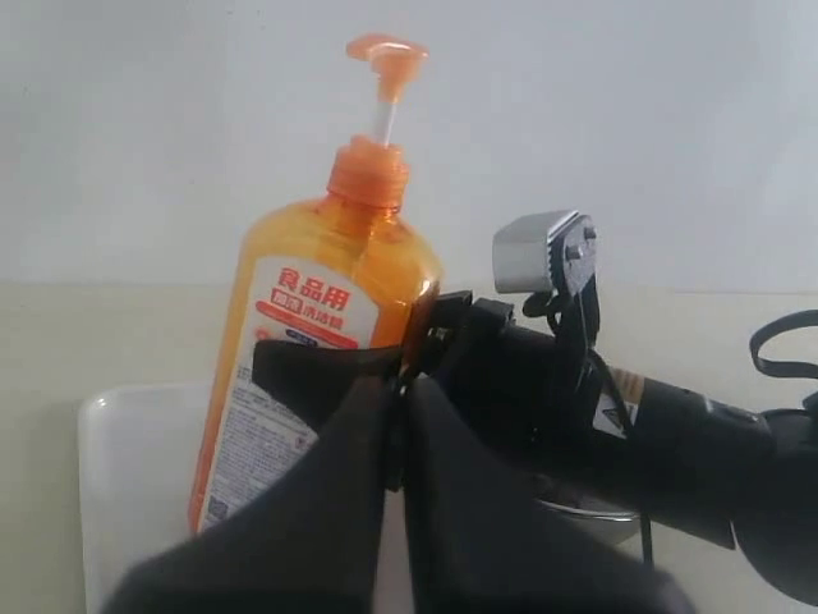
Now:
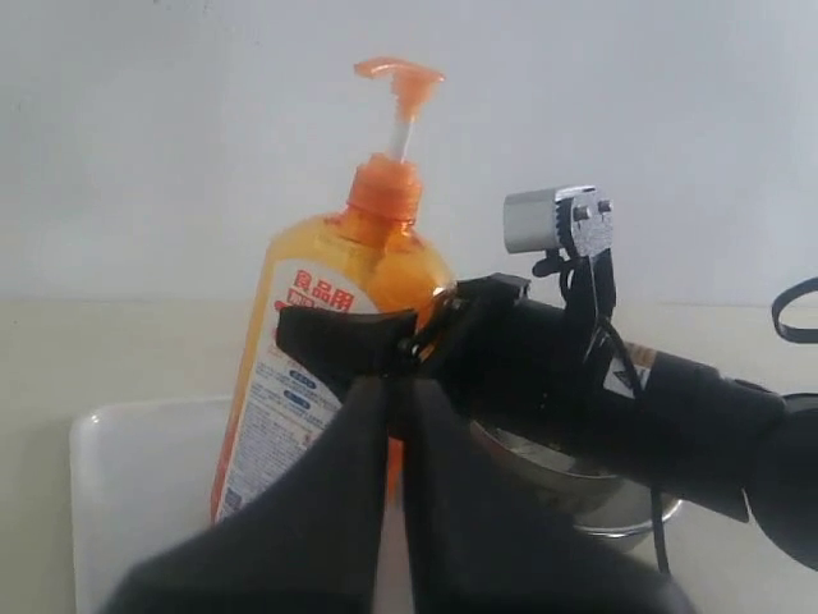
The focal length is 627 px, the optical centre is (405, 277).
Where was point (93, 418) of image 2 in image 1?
[101, 402]
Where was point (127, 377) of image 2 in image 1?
[134, 363]
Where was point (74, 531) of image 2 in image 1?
[83, 514]
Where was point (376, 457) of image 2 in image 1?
on the gripper
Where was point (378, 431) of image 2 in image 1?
on the gripper
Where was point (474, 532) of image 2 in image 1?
on the gripper
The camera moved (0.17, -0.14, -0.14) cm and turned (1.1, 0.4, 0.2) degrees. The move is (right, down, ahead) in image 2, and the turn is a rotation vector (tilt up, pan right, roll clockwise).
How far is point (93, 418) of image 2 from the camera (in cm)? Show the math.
Match in image 1: (101, 402)
Lens distortion: small
Without the rotation = (101, 402) rotated by (-1.1, -0.4, -0.2) degrees = (95, 416)
Shift in x = 95 - 93 = 2 px, too small to triangulate
Estimated depth ≈ 45.8 cm
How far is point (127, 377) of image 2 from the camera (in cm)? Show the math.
Match in image 1: (134, 363)
Lens distortion: small
Without the rotation = (134, 363) rotated by (-1.1, -0.4, -0.2) degrees = (128, 377)
Shift in x = 128 - 127 = 1 px, too small to triangulate
Estimated depth ≈ 51.9 cm
